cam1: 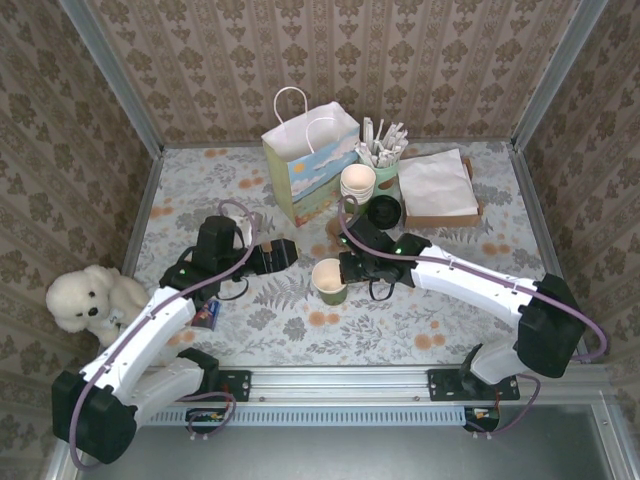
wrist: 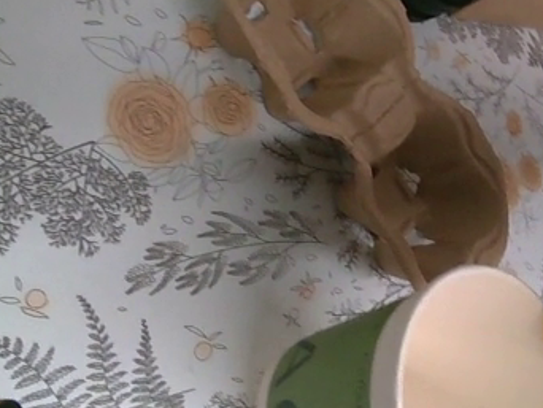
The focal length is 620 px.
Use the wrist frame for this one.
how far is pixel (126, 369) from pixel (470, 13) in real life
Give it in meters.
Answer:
0.337
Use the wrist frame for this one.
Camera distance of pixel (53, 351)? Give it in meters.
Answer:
0.239
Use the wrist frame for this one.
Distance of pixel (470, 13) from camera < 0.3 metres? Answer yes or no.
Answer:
no
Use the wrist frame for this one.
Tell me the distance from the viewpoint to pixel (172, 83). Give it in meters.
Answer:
0.292
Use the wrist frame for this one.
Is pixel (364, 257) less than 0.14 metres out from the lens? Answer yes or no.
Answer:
no
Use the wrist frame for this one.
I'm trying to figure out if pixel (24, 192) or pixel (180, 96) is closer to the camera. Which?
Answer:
pixel (24, 192)
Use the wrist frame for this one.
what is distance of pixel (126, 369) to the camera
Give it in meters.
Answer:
0.253
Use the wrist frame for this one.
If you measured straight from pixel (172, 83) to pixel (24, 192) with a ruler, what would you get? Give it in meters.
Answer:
0.085
